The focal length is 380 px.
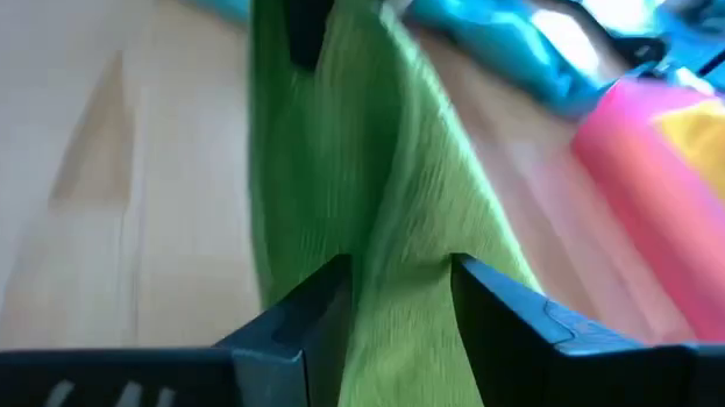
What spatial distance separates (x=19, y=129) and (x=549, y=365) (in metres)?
0.243

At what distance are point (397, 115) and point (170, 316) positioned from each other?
12.8 cm

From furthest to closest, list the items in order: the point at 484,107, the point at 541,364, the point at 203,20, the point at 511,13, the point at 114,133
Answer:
the point at 511,13
the point at 484,107
the point at 203,20
the point at 114,133
the point at 541,364

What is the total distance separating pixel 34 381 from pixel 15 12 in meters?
0.289

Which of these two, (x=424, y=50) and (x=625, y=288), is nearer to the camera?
(x=625, y=288)

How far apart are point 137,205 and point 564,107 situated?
39.0 cm

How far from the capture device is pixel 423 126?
0.349 ft

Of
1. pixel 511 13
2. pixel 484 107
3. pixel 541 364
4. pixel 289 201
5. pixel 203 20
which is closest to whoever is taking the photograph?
pixel 541 364

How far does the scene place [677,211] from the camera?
0.281 metres

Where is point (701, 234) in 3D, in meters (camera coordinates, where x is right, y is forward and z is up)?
(0.246, 0.268, -0.022)

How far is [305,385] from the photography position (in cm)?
5.6

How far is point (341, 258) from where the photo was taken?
3.90 inches

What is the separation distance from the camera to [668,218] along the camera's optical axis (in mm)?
285

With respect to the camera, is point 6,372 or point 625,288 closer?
point 6,372

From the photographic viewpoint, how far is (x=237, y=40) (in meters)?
0.280

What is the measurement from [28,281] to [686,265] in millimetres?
395

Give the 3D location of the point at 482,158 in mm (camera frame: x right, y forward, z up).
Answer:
(95, 299, 36)

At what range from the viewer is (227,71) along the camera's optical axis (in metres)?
0.257

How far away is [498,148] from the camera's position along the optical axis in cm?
31.5

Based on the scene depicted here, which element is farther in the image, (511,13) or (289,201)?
(511,13)

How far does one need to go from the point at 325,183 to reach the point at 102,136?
146 mm

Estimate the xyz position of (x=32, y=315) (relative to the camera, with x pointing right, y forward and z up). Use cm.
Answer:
(-12.7, 14.5, -4.3)

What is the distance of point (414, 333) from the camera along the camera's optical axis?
0.396ft
